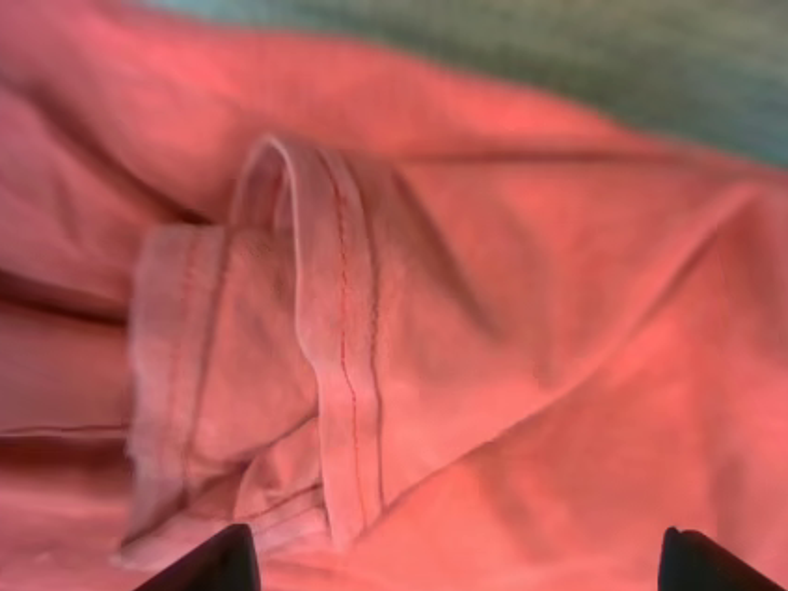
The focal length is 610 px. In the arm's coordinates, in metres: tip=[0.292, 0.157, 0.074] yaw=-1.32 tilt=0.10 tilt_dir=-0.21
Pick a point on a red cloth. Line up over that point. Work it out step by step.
Red cloth: at (475, 342)
Where the gripper would land: (462, 376)
Offset right in the picture ≈ 0.003 m
Offset up in the picture ≈ 0.008 m
Picture right, in the arm's axes = (cos(yaw), sin(yaw)) = (cos(-1.32), sin(-1.32)) = (0.248, -0.969)
Picture up, in the arm's axes = (-sin(yaw), cos(yaw)) = (0.969, 0.248)
Move = offset right × picture right + offset up × picture up = 0.003 × (0.248, -0.969) + 0.008 × (0.969, 0.248) = (0.008, -0.001) m
Goal = tip + move = (0.292, 0.157) + (0.008, -0.001) = (0.300, 0.156) m
Distance to move = √(0.008² + (-0.001)²) = 0.008 m
Lined up before the move (within 0.02 m)? 0.008 < 0.02, so yes
